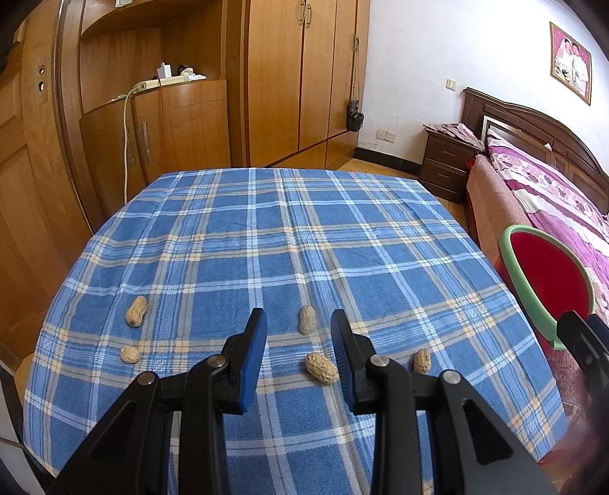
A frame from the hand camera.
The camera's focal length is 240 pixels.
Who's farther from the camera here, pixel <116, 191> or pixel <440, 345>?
Pixel <116, 191>
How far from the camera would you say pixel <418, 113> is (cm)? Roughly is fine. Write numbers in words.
One hundred seventy-two centimetres
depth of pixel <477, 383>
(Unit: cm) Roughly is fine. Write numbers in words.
Fifteen centimetres
